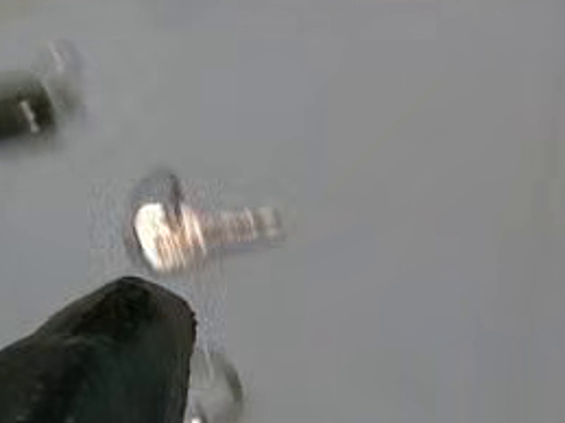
What's the z-distance of pixel x=553, y=175 from the camera?
13.3 inches

What's the z-distance of pixel x=422, y=378 from the camera?
9.9 inches

What's the z-distance of pixel x=553, y=186 from the camera?
13.0 inches

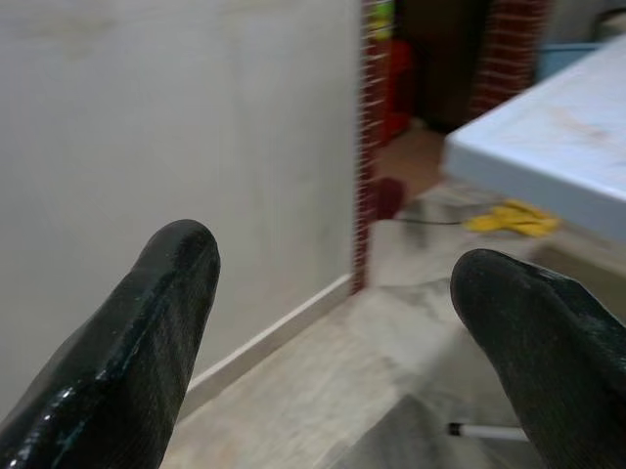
What's the z-distance of pixel x=62, y=354 from the camera?
2.3 inches

What's the z-distance of pixel x=429, y=382 from the camera?
38.1 inches

What's the z-distance of pixel x=505, y=301 from the camera?
3.3 inches

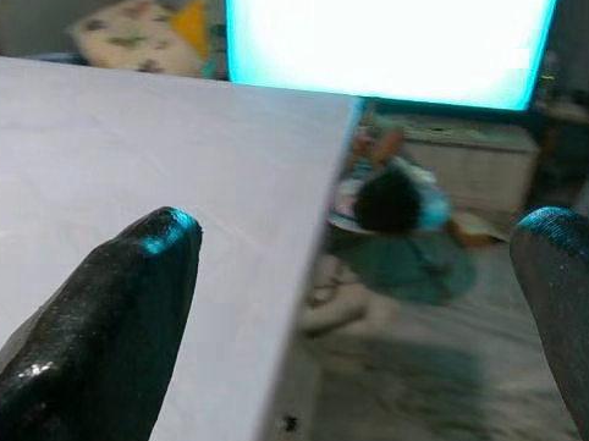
What's the z-distance of pixel x=102, y=180 from the camera?
19.3 inches

What's the z-distance of pixel x=60, y=72 from the camera?
34.9 inches

What's the z-distance of pixel x=1, y=86 from the camera?
32.9 inches

